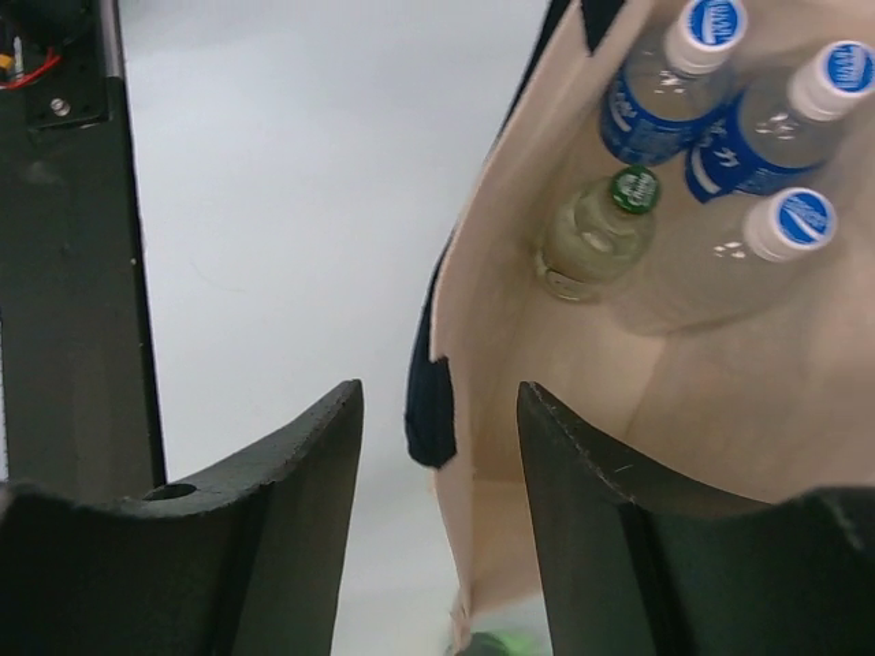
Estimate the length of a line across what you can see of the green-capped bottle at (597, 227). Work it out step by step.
Actual span ~ 5.7 cm
Endpoints: (569, 200), (634, 264)
Span in pixels = sqrt((634 - 569)**2 + (264 - 200)**2) = 91 px
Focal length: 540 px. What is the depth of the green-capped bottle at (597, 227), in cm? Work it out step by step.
Depth = focal length * actual span / span in pixels = 540 * 5.7 / 91 = 33.8 cm
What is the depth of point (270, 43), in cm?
48.3
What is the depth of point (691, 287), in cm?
30.5
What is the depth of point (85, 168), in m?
0.47
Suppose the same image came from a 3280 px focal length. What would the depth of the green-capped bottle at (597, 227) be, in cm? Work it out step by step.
Depth = focal length * actual span / span in pixels = 3280 * 5.7 / 91 = 205.5 cm
